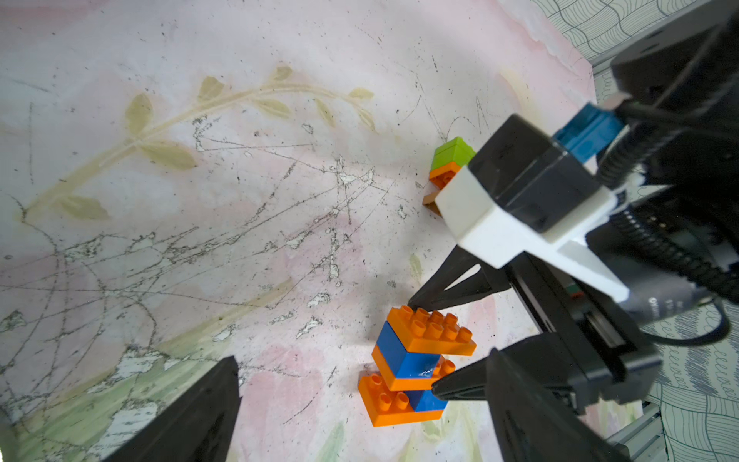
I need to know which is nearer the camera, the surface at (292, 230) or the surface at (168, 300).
The surface at (168, 300)
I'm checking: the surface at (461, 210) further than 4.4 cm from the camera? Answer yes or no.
Yes
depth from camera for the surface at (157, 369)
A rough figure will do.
14 cm
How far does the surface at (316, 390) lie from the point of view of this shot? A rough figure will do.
19 cm
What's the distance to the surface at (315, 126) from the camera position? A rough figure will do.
22 cm
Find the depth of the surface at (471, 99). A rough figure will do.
34 cm
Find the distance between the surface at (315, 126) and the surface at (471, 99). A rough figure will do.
23 cm
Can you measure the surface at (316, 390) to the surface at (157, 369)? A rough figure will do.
10 cm
